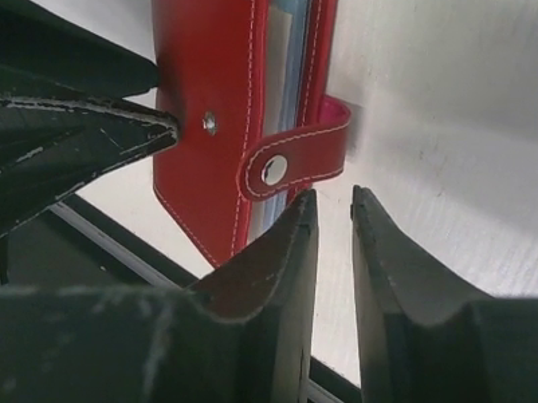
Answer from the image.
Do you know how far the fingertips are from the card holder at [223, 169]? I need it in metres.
Around 0.049 m to the card holder.

